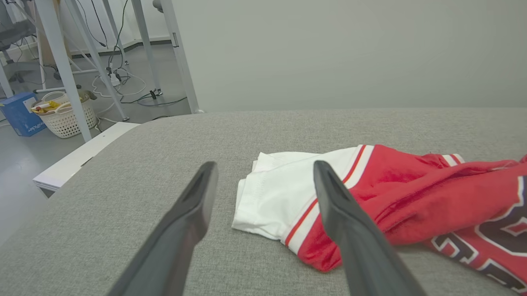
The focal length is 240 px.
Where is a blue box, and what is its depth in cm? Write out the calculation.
Location: (24, 120)
Opposite edges: (14, 95), (33, 134)
Size in the image = sqrt((33 - 14)^2 + (134 - 95)^2) = 43 px
True size: about 20.5 cm
Depth = focal length * true size / size in the image = 240 * 20.5 / 43 = 114.4 cm
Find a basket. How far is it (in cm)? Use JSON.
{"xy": [59, 119], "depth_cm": 105.8}
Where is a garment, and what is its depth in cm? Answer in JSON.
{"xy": [485, 210], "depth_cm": 15.1}
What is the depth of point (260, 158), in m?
0.263
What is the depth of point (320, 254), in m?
0.174
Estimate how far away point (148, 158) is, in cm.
32.5
